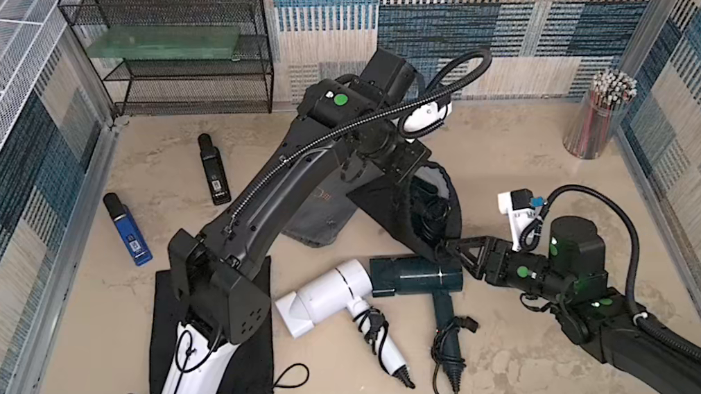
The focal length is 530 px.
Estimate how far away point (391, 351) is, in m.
0.843
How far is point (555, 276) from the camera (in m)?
0.718
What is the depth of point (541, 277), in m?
0.728
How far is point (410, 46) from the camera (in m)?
1.163
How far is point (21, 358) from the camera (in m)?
0.928
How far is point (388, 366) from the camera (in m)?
0.838
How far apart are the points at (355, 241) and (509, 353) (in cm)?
32.9
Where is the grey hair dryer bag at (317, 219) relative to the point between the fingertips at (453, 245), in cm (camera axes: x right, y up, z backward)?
-22.6, 2.0, -18.4
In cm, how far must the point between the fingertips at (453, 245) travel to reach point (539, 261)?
14.3
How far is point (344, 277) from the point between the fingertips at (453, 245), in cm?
19.0
